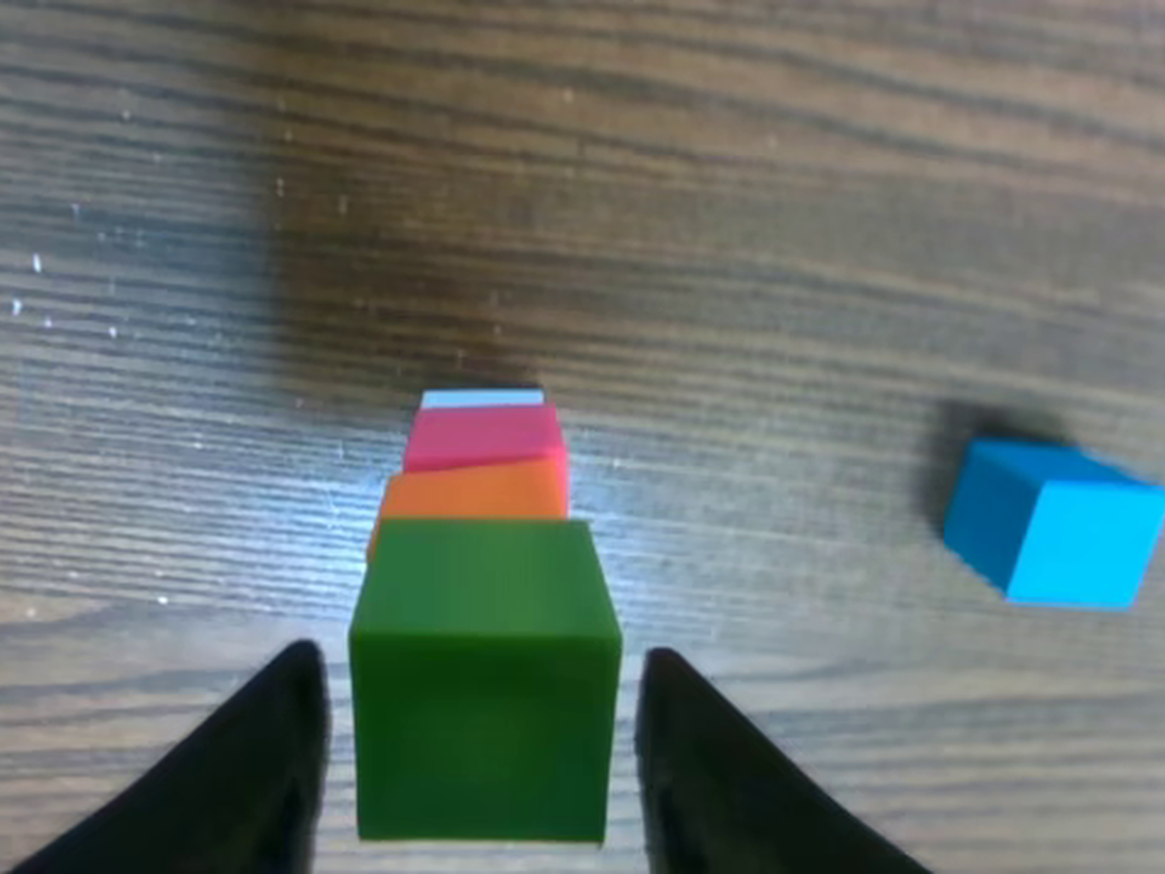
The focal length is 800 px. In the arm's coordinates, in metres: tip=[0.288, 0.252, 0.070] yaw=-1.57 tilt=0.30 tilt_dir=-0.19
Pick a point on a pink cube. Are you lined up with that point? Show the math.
Pink cube: at (484, 438)
Going straight down, the gripper lands at: (482, 680)
Offset right in the picture ≈ 0.000 m
Offset up in the picture ≈ 0.020 m
Picture right, in the arm's axes = (cos(yaw), sin(yaw)) = (cos(-1.57), sin(-1.57)) = (0.001, -1.000)
Picture up, in the arm's axes = (-sin(yaw), cos(yaw)) = (1.000, 0.001)
Move = offset right × picture right + offset up × picture up = 0.000 × (0.001, -1.000) + 0.020 × (1.000, 0.001) = (0.020, 0.000) m
Goal = tip + move = (0.288, 0.252) + (0.020, 0.000) = (0.308, 0.252) m
Distance to move = √(0.020² + 0.000²) = 0.02000 m
Lined up (within 0.02 m)? 0.02000 ≥ 0.02, so no
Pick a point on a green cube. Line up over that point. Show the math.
Green cube: at (484, 714)
Going straight down, the gripper lands at: (482, 680)
Offset right in the picture ≈ 0.000 m
Offset up in the picture ≈ 0.006 m, ignoring height (the point only appears below the landing spot because of the viewpoint)
Picture right, in the arm's axes = (cos(yaw), sin(yaw)) = (cos(-1.57), sin(-1.57)) = (0.001, -1.000)
Picture up, in the arm's axes = (-sin(yaw), cos(yaw)) = (1.000, 0.001)
Move = offset right × picture right + offset up × picture up = 0.000 × (0.001, -1.000) + 0.006 × (1.000, 0.001) = (0.006, 0.000) m
Goal = tip + move = (0.288, 0.252) + (0.006, 0.000) = (0.294, 0.252) m
Distance to move = √(0.006² + 0.000²) = 0.006 m
Already lined up (within 0.02 m)? 0.006 < 0.02, so yes
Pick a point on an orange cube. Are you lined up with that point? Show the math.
Orange cube: at (474, 494)
Going straight down, the gripper lands at: (482, 680)
Offset right in the picture ≈ -0.001 m
Offset up in the picture ≈ 0.018 m
Picture right, in the arm's axes = (cos(yaw), sin(yaw)) = (cos(-1.57), sin(-1.57)) = (0.001, -1.000)
Picture up, in the arm's axes = (-sin(yaw), cos(yaw)) = (1.000, 0.001)
Move = offset right × picture right + offset up × picture up = -0.001 × (0.001, -1.000) + 0.018 × (1.000, 0.001) = (0.018, 0.001) m
Goal = tip + move = (0.288, 0.252) + (0.018, 0.001) = (0.306, 0.253) m
Distance to move = √(0.018² + 0.001²) = 0.018 m
Lined up (within 0.02 m)? 0.018 < 0.02, so yes
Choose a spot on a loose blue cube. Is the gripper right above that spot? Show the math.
Loose blue cube: at (1059, 520)
Going straight down, the gripper lands at: (482, 680)
Offset right in the picture ≈ 0.113 m
Offset up in the picture ≈ -0.006 m, ignoring height (the point only appears above the landing spot because of the viewpoint)
Picture right, in the arm's axes = (cos(yaw), sin(yaw)) = (cos(-1.57), sin(-1.57)) = (0.001, -1.000)
Picture up, in the arm's axes = (-sin(yaw), cos(yaw)) = (1.000, 0.001)
Move = offset right × picture right + offset up × picture up = 0.113 × (0.001, -1.000) + (-0.006) × (1.000, 0.001) = (-0.006, -0.113) m
Goal = tip + move = (0.288, 0.252) + (-0.006, -0.113) = (0.282, 0.139) m
Distance to move = √((-0.006)² + (-0.113)²) = 0.113 m
Lined up (within 0.02 m)? 0.113 ≥ 0.02, so no
